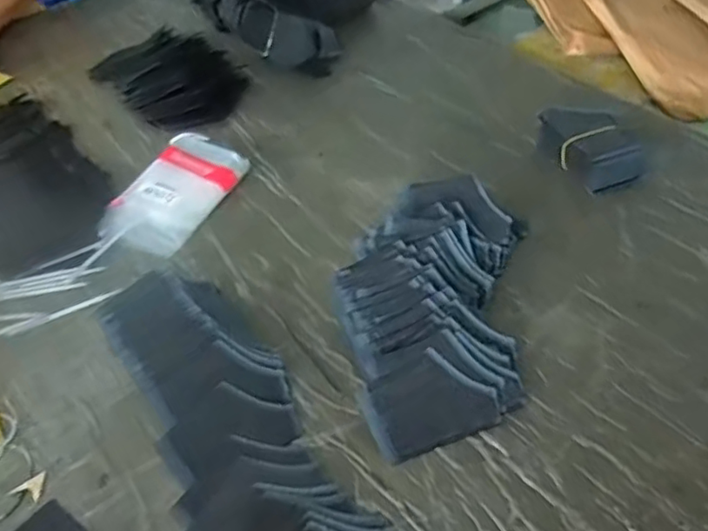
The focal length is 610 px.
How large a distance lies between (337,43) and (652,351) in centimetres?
56.5

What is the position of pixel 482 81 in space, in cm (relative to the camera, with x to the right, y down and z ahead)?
(17.2, -24.7, 81.6)

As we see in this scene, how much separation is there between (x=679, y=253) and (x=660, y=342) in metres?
0.12

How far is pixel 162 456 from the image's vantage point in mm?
495

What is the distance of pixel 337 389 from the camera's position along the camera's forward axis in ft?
1.76

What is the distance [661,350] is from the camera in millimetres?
544

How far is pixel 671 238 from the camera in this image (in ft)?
2.05

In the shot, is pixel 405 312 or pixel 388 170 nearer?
pixel 405 312

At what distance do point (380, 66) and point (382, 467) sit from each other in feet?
1.91

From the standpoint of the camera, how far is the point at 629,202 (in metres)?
0.66

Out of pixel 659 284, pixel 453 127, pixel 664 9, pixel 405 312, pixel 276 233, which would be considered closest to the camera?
pixel 405 312

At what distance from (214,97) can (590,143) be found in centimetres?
49.2

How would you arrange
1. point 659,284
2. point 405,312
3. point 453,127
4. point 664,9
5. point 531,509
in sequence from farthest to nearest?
1. point 664,9
2. point 453,127
3. point 659,284
4. point 405,312
5. point 531,509

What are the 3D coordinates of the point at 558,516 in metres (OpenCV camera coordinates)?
(0.152, 0.186, 0.452)

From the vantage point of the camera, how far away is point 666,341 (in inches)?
21.59

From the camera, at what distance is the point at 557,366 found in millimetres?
538

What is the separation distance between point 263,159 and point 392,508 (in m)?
0.45

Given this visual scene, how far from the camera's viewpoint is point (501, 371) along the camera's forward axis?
0.52 metres

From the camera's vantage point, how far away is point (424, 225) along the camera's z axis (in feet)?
1.95

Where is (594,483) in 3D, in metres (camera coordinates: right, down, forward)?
(0.185, 0.167, 0.467)

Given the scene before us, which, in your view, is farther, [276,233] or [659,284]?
[276,233]

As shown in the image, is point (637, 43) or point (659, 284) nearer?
point (659, 284)

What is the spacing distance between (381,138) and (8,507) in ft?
1.78
